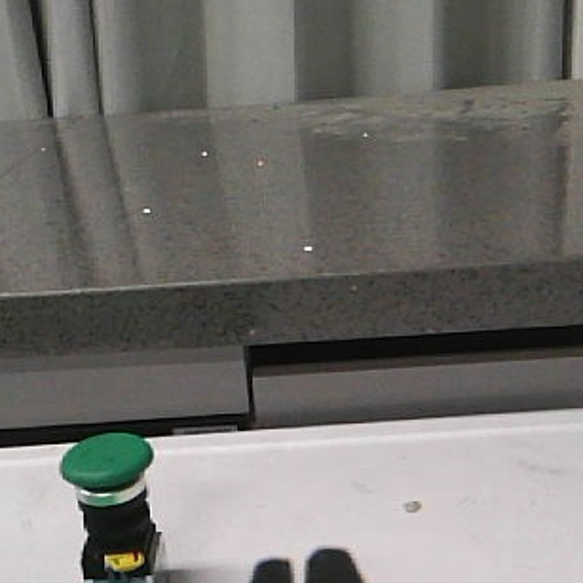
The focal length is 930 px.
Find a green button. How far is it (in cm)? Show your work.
Position in the image: (103, 462)
Edges: (61, 462), (150, 462)
Size in the image = 150 - 61 = 89 px
Real size ≈ 3.7 cm
Depth = focal length * real size / size in the image = 930 * 3.7 / 89 = 38.7 cm
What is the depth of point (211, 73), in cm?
113.5
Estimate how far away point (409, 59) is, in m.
1.10
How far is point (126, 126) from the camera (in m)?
1.01
